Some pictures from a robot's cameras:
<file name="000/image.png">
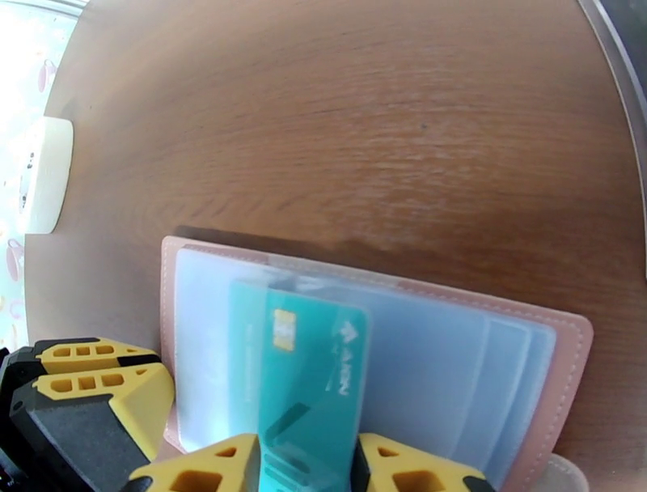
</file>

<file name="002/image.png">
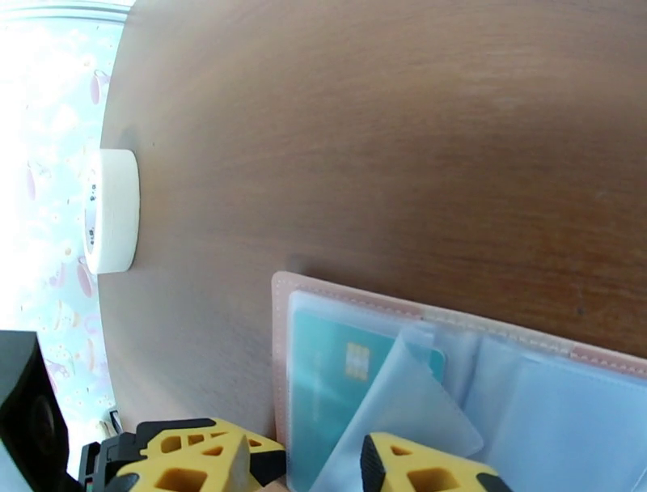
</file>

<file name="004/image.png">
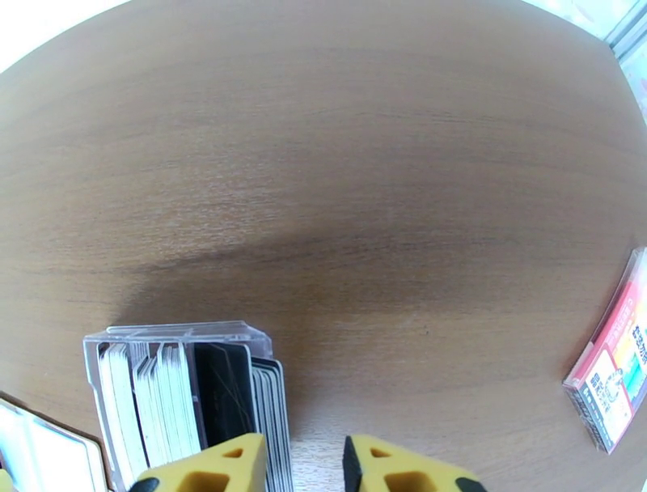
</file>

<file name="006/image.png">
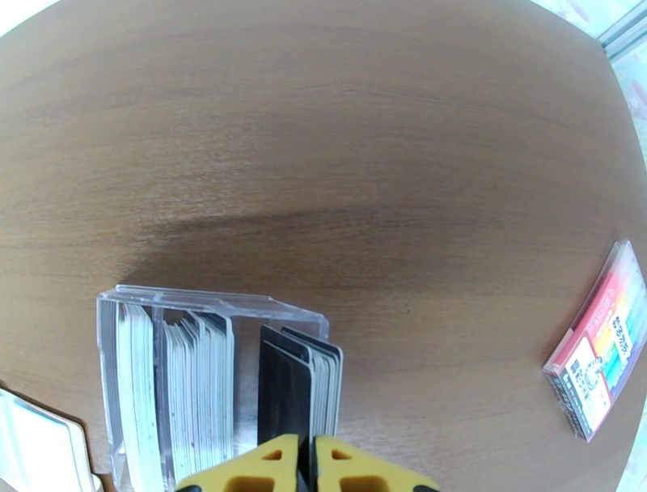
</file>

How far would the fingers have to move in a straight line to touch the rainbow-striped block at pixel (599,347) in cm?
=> My estimate: 21.5 cm.
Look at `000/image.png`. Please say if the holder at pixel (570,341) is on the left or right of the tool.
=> I'd say right.
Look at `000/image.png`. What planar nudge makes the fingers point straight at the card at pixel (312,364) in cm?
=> Shift 0.4 cm to the left and 2.2 cm up.
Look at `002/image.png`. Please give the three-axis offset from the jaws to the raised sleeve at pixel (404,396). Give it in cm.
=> Move 2.4 cm to the right, 0.5 cm up and 1.1 cm forward.
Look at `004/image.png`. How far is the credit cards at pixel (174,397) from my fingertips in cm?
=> I'd put it at 6.1 cm.
